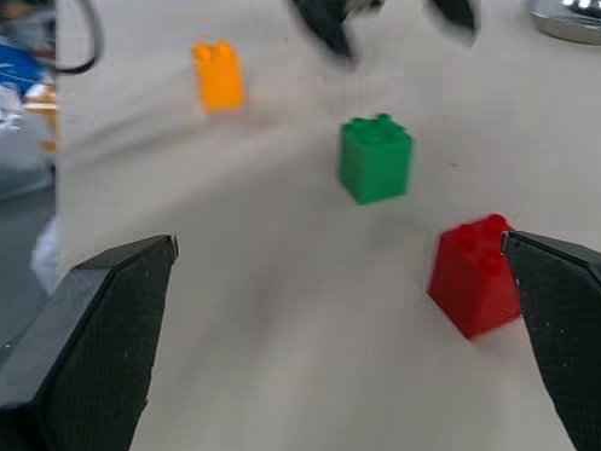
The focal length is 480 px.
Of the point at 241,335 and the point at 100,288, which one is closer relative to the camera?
the point at 100,288

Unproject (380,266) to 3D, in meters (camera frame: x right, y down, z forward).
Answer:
(0.040, 0.020, 0.237)

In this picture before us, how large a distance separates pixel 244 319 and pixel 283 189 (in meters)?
0.101

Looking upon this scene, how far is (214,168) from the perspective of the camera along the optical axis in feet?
1.013

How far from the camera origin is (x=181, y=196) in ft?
0.941

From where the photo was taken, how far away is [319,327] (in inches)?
8.24

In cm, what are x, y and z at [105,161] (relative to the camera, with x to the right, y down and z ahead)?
(-12.9, -4.3, 31.7)

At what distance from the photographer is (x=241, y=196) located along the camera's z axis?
0.286 m

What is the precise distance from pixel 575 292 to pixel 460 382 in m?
0.123

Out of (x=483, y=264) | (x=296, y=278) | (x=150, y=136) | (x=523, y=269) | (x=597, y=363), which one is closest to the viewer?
(x=597, y=363)

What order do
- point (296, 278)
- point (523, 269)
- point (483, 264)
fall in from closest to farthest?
1. point (523, 269)
2. point (483, 264)
3. point (296, 278)

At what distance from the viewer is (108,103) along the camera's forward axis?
0.381m

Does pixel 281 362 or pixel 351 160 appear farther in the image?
pixel 351 160

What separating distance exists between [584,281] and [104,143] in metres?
0.324

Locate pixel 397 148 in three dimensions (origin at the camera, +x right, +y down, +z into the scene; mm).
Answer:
(53, -43, 260)

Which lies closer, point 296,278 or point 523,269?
point 523,269

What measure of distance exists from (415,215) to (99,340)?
0.222m

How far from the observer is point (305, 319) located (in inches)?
8.38

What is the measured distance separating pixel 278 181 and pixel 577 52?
382 mm

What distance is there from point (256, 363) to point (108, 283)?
0.439 ft

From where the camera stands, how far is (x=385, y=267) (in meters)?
0.236

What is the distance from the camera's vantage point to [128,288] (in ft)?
0.257

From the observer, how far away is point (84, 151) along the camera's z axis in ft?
1.066
